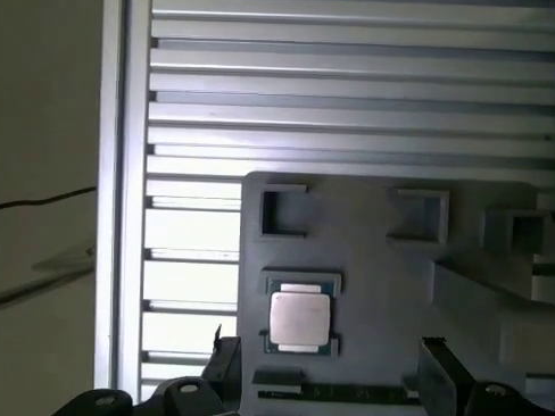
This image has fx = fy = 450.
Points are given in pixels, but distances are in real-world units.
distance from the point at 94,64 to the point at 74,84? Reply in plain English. The Euclidean distance from the point at 94,64 to the point at 74,84 measures 0.075 metres.
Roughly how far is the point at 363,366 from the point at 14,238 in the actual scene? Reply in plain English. The point at 363,366 and the point at 14,238 are 1.157 metres apart.
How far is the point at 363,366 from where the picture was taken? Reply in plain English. The distance between the lens and the point at 363,366 is 0.331 metres.
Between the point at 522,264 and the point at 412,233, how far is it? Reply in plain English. Measured point to point, the point at 412,233 and the point at 522,264 are 0.086 metres apart.
